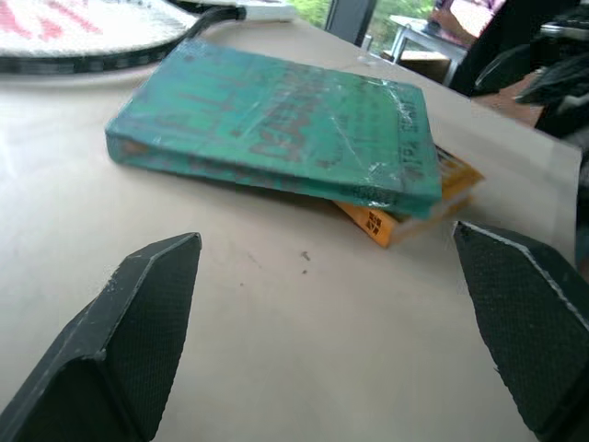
Operator: Say the depth of pixel x=137, y=99. Use centimeters. Roughly is fine.
Robot: 28
Operator: how far away is pixel x=259, y=234 from the camera in this shot
Use centimeters. Roughly is fine.
Robot: 23
Operator: How far from pixel x=113, y=295 is pixel x=304, y=182? Use centimeters. Roughly is fine.
Robot: 19
Operator: Does pixel x=113, y=295 appear deeper in the image than pixel x=540, y=230? Yes or no?
Robot: No.
Operator: Pixel x=304, y=182 — depth? Use centimeters. Roughly is fine.
Robot: 24
Operator: Depth of pixel x=144, y=371 from the viewer? Use centimeters. Roughly is fine.
Robot: 7
Operator: Say how far pixel x=259, y=234 is from pixel x=540, y=230. Use centimeters. Roughly is fine.
Robot: 28
